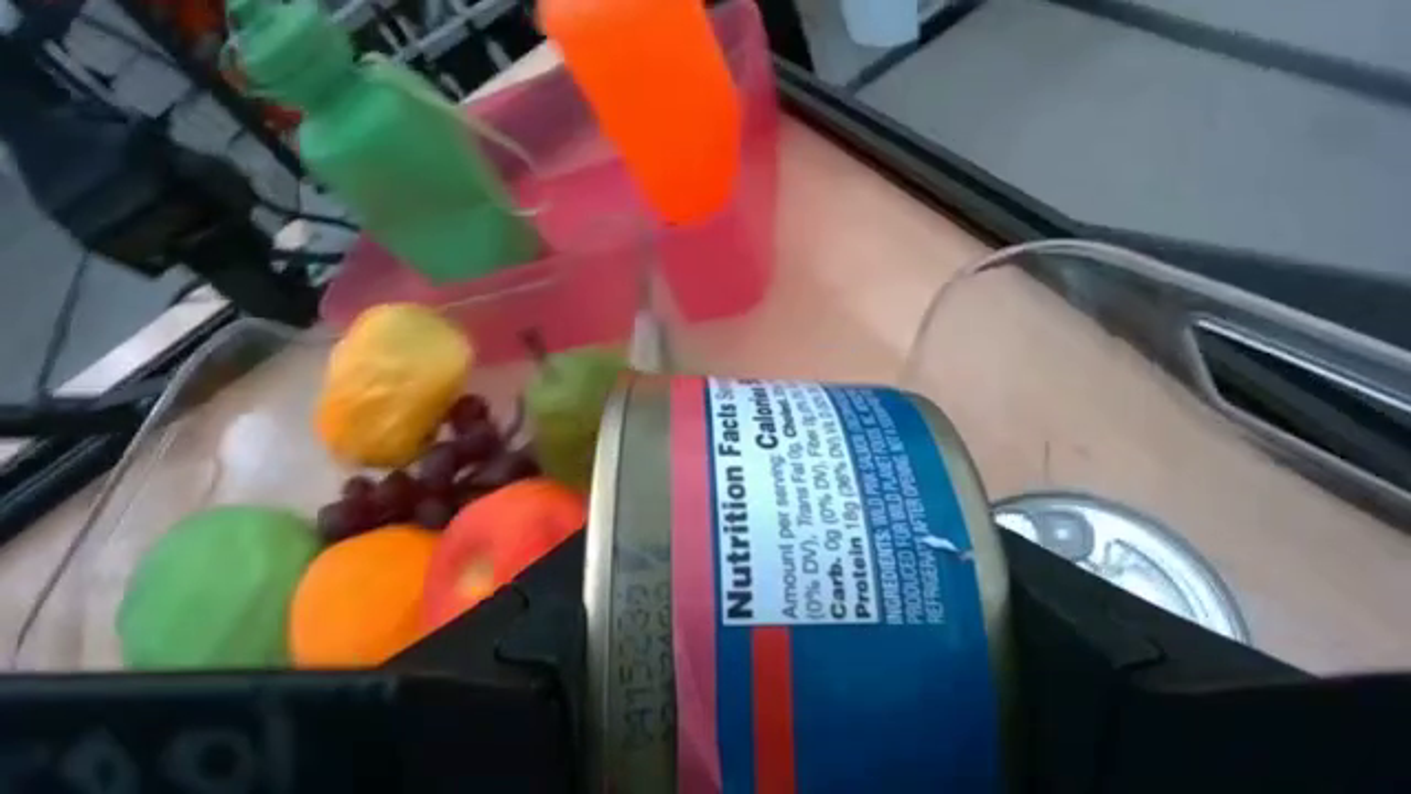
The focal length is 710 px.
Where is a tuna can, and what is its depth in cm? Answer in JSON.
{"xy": [796, 583], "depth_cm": 7.3}
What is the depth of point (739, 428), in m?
0.087
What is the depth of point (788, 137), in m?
0.444
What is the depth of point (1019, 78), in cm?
186.1
